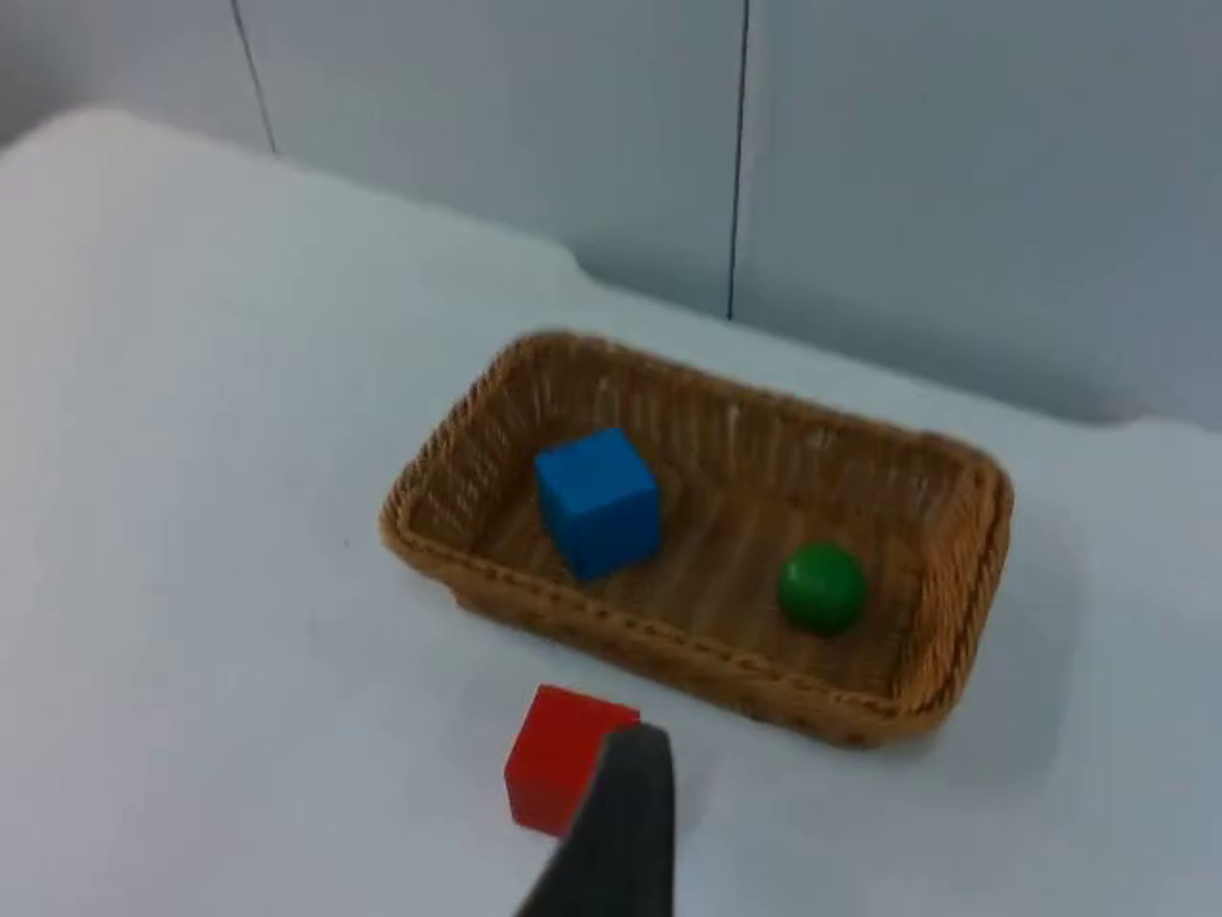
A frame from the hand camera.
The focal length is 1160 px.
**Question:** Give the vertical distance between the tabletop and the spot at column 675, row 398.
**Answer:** 53 mm.

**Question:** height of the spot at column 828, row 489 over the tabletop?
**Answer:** 27 mm.

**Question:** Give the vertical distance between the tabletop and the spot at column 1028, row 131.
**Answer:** 168 mm.

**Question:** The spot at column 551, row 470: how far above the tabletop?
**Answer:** 69 mm.

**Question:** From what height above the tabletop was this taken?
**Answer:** 497 mm.

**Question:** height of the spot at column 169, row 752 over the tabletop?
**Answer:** 0 mm.

